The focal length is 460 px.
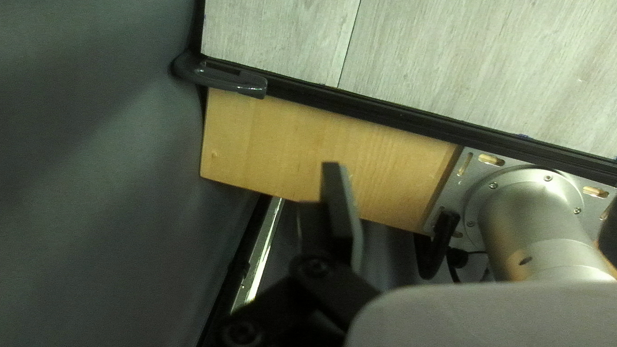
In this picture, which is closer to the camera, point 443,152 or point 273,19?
point 273,19

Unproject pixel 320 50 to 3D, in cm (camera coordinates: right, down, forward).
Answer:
(1.3, -12.9, 49.1)

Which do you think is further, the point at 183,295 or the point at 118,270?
the point at 183,295

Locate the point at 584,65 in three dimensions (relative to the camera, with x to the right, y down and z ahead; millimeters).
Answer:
(270, -105, 467)

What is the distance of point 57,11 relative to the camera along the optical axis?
30.2cm

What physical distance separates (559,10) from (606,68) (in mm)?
78

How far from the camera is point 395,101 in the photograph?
1.666 ft

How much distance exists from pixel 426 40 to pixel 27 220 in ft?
1.273

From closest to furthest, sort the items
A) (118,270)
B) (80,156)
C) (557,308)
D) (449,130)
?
(557,308), (80,156), (118,270), (449,130)

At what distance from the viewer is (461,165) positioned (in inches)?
20.88

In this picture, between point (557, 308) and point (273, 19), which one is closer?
point (557, 308)

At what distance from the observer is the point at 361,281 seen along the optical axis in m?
0.102

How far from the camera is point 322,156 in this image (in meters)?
0.552

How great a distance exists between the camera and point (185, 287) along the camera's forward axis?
0.557 m

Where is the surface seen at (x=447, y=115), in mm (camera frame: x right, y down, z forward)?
(150, -63, 509)

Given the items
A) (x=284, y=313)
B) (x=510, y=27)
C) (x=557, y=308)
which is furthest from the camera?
(x=510, y=27)

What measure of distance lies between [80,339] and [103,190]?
0.397ft

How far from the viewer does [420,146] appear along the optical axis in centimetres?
53.0

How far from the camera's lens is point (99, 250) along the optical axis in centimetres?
37.8

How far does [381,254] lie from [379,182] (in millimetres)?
341

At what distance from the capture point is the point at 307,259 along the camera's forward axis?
0.108 meters

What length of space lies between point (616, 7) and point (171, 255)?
1.661ft

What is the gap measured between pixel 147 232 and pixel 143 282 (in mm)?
51
